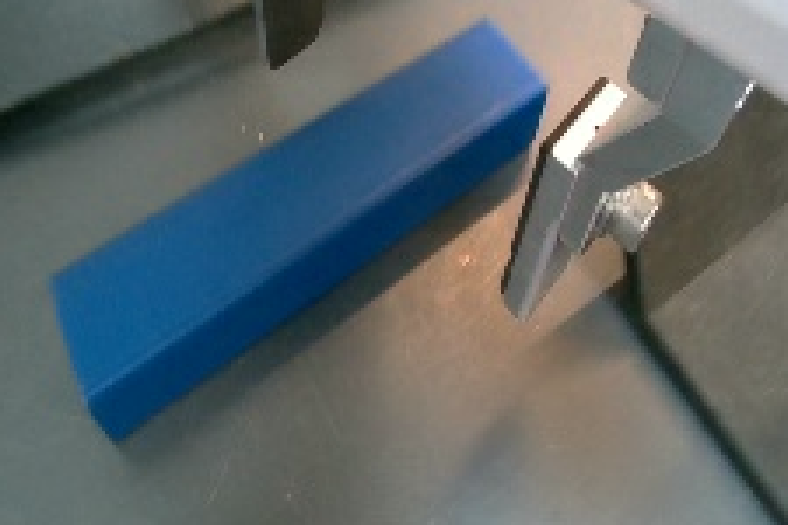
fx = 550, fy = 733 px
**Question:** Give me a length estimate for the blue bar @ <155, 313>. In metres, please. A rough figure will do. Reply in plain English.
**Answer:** About 0.15m, I think.

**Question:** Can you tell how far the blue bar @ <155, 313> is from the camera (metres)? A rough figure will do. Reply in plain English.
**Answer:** It's about 0.14m away.

